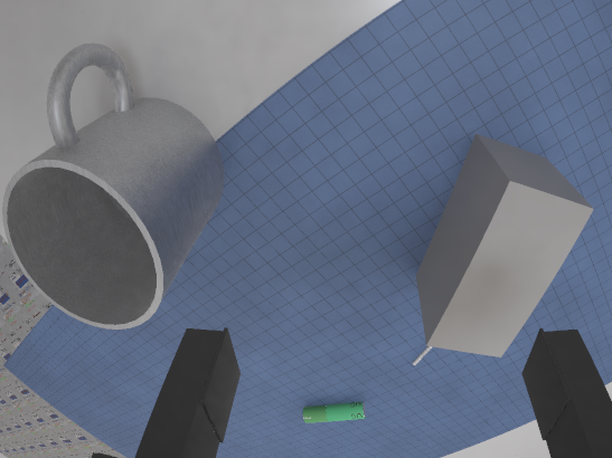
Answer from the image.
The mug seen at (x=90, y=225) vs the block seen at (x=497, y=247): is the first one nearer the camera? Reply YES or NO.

NO

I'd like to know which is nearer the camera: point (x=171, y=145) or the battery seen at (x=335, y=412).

point (x=171, y=145)

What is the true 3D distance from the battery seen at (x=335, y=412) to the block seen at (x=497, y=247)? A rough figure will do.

21 centimeters

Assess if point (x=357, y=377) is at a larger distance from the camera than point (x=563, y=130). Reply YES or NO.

YES

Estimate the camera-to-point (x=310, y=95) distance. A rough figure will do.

20 centimeters

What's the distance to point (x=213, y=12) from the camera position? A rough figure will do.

18 centimeters

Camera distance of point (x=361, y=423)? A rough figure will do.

34 centimeters

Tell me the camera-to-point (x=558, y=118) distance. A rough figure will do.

18 centimeters

